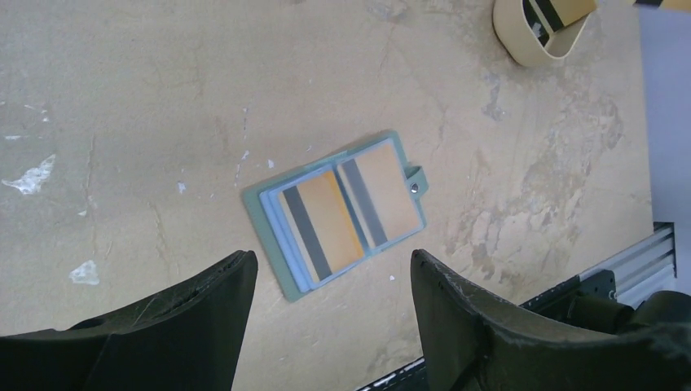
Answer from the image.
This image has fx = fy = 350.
The gripper's remaining advance to be level with the card holder seen at (341, 211) is 12 centimetres.
